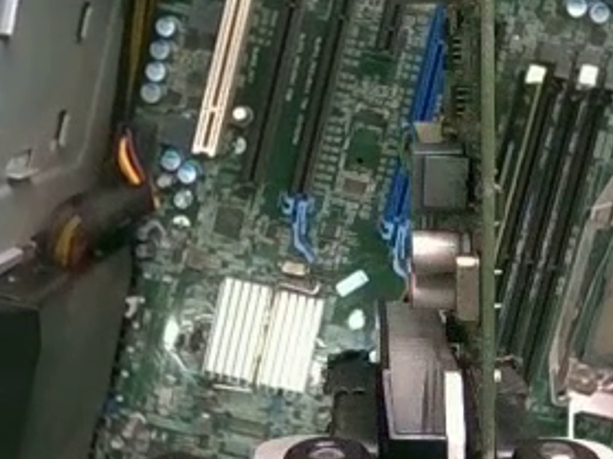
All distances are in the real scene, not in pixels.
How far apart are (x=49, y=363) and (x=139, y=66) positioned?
0.423ft

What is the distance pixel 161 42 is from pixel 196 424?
0.160 metres

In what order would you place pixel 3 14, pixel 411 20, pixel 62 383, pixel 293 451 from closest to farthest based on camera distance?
pixel 293 451 < pixel 3 14 < pixel 62 383 < pixel 411 20

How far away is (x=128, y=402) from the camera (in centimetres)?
37.9

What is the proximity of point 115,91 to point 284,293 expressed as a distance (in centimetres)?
10.7

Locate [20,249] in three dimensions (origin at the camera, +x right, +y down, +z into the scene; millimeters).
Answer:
(-92, 6, 291)

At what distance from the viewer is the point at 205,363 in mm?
368

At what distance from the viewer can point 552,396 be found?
1.193 ft

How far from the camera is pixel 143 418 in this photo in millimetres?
380

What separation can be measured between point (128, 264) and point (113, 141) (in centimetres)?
5.2

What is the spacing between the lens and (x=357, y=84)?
34.7cm

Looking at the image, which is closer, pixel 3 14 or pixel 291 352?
pixel 3 14

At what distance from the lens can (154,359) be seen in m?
0.374

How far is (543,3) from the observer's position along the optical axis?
0.336 m

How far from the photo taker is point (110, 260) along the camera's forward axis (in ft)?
1.058

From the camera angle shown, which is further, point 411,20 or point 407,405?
point 411,20

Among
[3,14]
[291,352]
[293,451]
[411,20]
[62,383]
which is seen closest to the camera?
[293,451]

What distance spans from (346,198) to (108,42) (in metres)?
0.111

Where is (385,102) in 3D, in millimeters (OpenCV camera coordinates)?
(32, -52, 348)

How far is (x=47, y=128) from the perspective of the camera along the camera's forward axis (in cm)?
29.1

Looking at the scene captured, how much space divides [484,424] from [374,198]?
9.45 inches

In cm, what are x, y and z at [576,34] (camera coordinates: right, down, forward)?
(10.9, -7.9, 33.7)

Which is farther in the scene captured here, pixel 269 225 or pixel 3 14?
pixel 269 225
